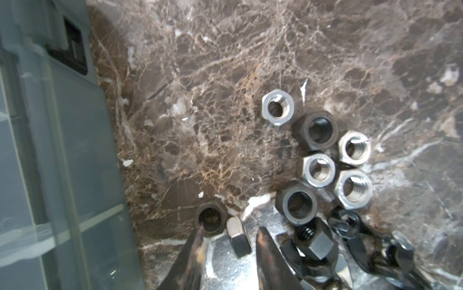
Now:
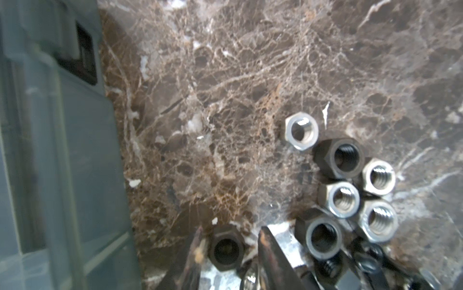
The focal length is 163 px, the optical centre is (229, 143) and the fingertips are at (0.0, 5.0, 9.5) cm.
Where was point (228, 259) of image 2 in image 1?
[213, 226]
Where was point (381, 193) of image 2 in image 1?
[356, 163]
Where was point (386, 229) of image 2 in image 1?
[362, 197]
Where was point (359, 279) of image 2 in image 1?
[336, 244]
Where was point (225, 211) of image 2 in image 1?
[210, 185]
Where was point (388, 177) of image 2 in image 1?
[364, 148]
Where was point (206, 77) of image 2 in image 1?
[188, 63]
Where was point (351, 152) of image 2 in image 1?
[326, 125]
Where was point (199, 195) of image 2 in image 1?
[185, 171]
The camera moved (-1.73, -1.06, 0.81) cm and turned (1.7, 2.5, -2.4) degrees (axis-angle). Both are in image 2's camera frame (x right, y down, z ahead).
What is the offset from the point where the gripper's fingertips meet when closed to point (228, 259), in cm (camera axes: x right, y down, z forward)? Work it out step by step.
In image 1: (213, 226)
Lens distortion: small
Without the rotation = (213, 226) rotated by (-1.7, -2.5, 2.4) degrees = (202, 232)
Parallax in y = 232 - 259 = -27 px
Pixels from centre = 232 - 143 = 89 px
Depth = (focal length × move down - pixels from centre × move ahead) / parallax = (163 × (-1.06) - 89 × 0.81) / (-27) = (-172.78 - 72.09) / (-27) = -244.87 / (-27) = 9.1 cm
Right of the camera ≈ -0.1 cm
Down from the camera ≈ 6.0 cm
Offset = (right, down, depth) - fingertips = (-0.1, 6.0, 9.1) - (0.0, 5.0, 9.5) = (-0.1, 1.0, -0.4) cm
Between the fingers? yes
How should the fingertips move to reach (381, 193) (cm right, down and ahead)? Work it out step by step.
In image 1: (356, 163)
Lens distortion: small
Without the rotation = (356, 163) rotated by (-1.7, -2.5, 2.4) degrees = (344, 172)
Parallax in x = 344 - 381 = -37 px
Pixels from centre = 344 - 229 = 115 px
Depth = (focal length × move right - pixels from centre × move ahead) / parallax = (163 × (-1.73) - 115 × 0.81) / (-37) = (-281.99 - 93.15) / (-37) = -375.14 / (-37) = 10.1 cm
Right of the camera ≈ 9.5 cm
Down from the camera ≈ 2.9 cm
Offset = (right, down, depth) - fingertips = (9.5, 2.9, 10.1) - (0.0, 5.0, 9.5) = (9.5, -2.1, 0.6) cm
Between the fingers? no
